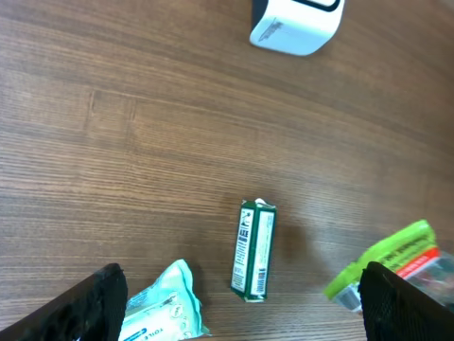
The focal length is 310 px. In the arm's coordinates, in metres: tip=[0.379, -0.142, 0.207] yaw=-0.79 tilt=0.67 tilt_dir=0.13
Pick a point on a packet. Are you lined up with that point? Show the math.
Packet: pixel (164, 318)
Going straight down, the gripper lands at: (144, 218)
Error right in the picture ≈ 0.012 m
Error up in the picture ≈ -0.080 m
Picture right, in the arm's axes = (cos(yaw), sin(yaw)) = (cos(-0.79), sin(-0.79)) = (0.704, -0.710)
Picture up, in the arm's axes = (-sin(yaw), cos(yaw)) = (0.710, 0.704)
Move = error right * picture right + error up * picture up = 0.012 * (0.704, -0.710) + (-0.080) * (0.710, 0.704) = (-0.048, -0.065) m
Target = tip + move = (0.379, -0.142) + (-0.048, -0.065) = (0.331, -0.207) m
Distance to move = sqrt((-0.048)^2 + (-0.065)^2) = 0.081 m
Lined up (within 0.02 m)? 0.081 >= 0.02, so no
